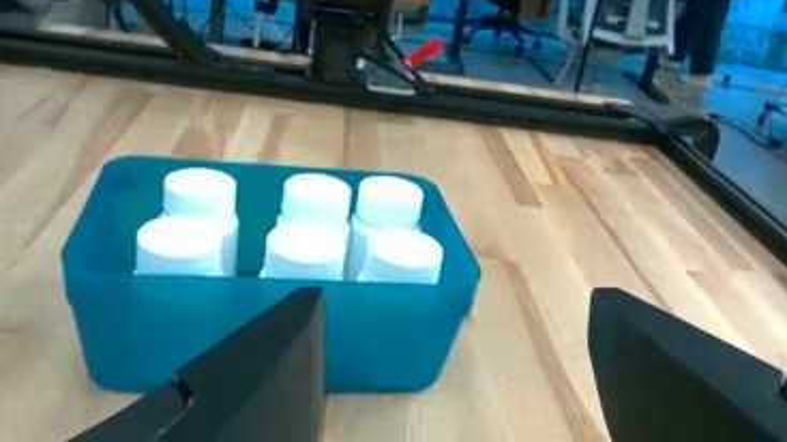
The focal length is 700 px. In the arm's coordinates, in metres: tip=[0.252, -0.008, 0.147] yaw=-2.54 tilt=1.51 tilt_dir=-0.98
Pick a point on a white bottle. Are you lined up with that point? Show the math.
White bottle: at (391, 196)
Where the gripper would land if lowered vertically: below the image
Error right in the image ≈ -0.009 m
Error up in the image ≈ 0.255 m
Image right, in the arm's axes = (cos(yaw), sin(yaw)) = (cos(-2.54), sin(-2.54)) = (-0.824, -0.566)
Image up, in the arm's axes = (-sin(yaw), cos(yaw)) = (0.566, -0.824)
Move = error right × image right + error up × image up = -0.009 × (-0.824, -0.566) + 0.255 × (0.566, -0.824) = (0.152, -0.205) m
Goal = tip + move = (0.252, -0.008) + (0.152, -0.205) = (0.404, -0.213) m
Length of the move = √(0.152² + (-0.205)²) = 0.255 m
Lined up (within 0.02 m)? 0.255 ≥ 0.02, so no
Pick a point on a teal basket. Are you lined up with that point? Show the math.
Teal basket: at (151, 318)
Where the gripper would land if lowered vertically: below the image
Error right in the image ≈ -0.104 m
Error up in the image ≈ 0.152 m
Image right, in the arm's axes = (cos(yaw), sin(yaw)) = (cos(-2.54), sin(-2.54)) = (-0.824, -0.566)
Image up, in the arm's axes = (-sin(yaw), cos(yaw)) = (0.566, -0.824)
Move = error right × image right + error up × image up = -0.104 × (-0.824, -0.566) + 0.152 × (0.566, -0.824) = (0.172, -0.066) m
Goal = tip + move = (0.252, -0.008) + (0.172, -0.066) = (0.424, -0.074) m
Length of the move = √(0.172² + (-0.066)²) = 0.184 m
Lined up (within 0.02 m)? 0.184 ≥ 0.02, so no
